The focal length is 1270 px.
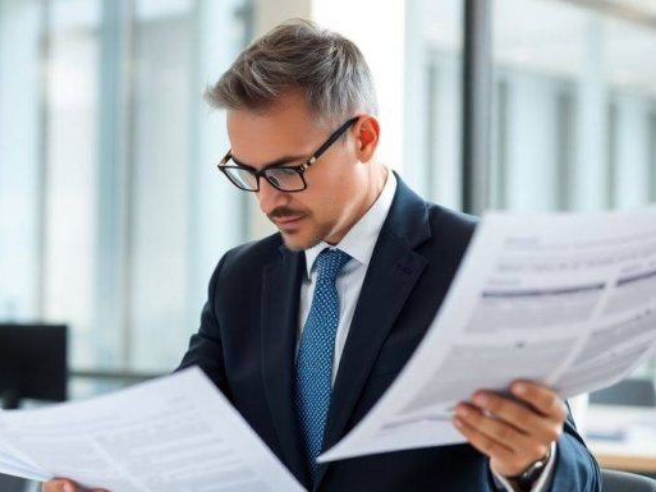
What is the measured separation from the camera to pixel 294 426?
1.80m

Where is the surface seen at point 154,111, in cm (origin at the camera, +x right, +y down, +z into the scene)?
(-82, -64, 600)

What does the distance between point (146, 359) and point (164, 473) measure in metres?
4.57

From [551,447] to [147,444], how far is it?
47 cm

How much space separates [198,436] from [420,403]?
29cm

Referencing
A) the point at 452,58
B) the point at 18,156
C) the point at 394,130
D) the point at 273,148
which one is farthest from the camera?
the point at 18,156

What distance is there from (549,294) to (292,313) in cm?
69

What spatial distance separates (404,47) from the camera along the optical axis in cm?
448

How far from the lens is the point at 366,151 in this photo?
72.1 inches

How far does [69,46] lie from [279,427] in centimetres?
490

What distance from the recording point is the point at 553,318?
1263 millimetres

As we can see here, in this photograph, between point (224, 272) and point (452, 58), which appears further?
point (452, 58)

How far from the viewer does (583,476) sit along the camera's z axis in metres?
1.57

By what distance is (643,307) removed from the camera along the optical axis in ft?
4.34

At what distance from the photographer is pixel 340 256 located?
1.86m

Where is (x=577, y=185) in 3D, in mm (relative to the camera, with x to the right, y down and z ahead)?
(1073, -259, 5475)

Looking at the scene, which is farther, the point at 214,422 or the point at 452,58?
the point at 452,58

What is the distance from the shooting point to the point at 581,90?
5515mm

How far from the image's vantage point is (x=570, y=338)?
4.23ft

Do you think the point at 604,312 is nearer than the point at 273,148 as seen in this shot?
Yes

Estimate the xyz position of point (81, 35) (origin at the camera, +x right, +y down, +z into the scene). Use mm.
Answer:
(-1235, -1056, 6340)

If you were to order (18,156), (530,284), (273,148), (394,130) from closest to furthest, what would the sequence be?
(530,284), (273,148), (394,130), (18,156)

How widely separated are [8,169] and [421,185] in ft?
8.18
